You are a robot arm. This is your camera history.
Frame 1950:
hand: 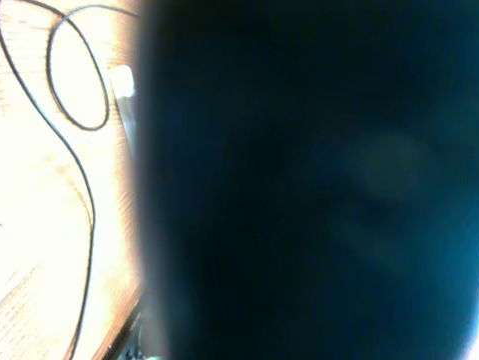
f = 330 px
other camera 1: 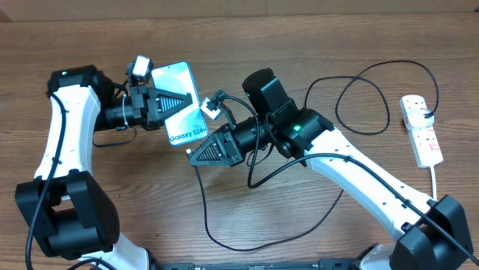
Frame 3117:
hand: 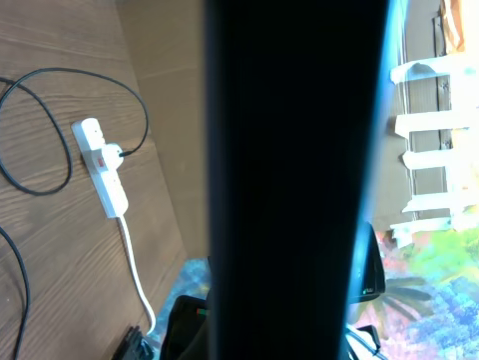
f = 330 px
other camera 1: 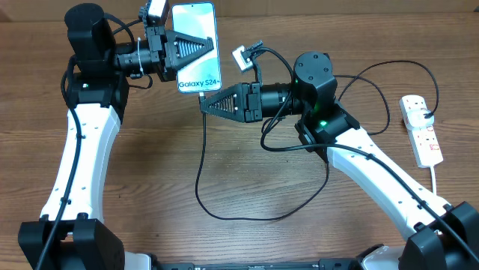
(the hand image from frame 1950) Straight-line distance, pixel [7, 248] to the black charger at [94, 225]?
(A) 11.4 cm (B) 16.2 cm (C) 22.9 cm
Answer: B
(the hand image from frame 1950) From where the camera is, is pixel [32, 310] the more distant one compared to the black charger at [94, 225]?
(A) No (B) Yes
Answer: A
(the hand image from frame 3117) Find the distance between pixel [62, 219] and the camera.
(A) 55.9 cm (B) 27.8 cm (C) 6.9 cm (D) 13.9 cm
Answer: A
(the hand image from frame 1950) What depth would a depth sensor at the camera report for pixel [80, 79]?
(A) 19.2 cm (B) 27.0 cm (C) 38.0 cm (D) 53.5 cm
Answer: D
